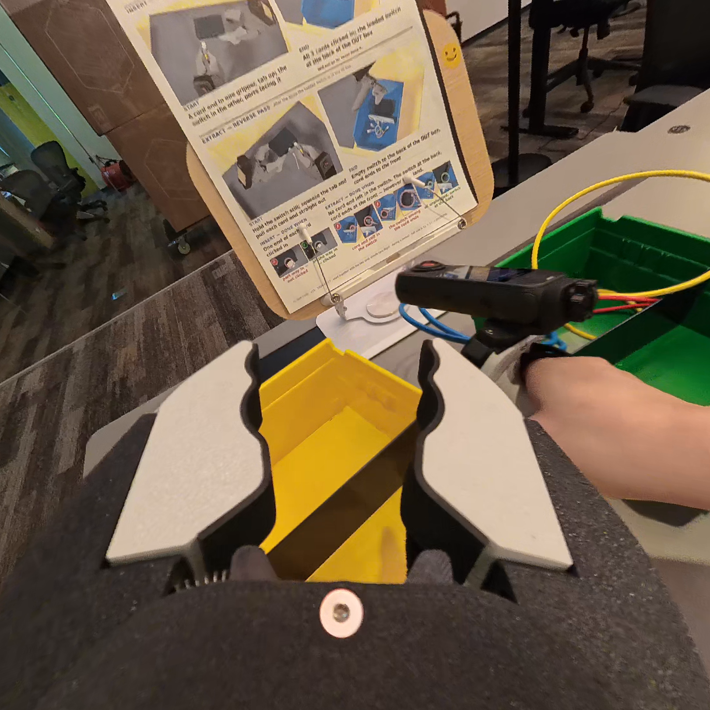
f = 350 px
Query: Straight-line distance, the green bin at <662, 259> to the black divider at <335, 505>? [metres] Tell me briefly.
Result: Best guess: 0.458 m.
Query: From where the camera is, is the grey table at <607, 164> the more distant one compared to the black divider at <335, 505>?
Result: Yes
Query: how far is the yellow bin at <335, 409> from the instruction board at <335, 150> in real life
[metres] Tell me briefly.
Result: ~0.304 m
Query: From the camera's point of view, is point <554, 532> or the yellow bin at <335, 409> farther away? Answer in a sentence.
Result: That would be the yellow bin at <335, 409>.
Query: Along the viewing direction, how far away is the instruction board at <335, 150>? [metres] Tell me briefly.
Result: Close to 0.407 m.
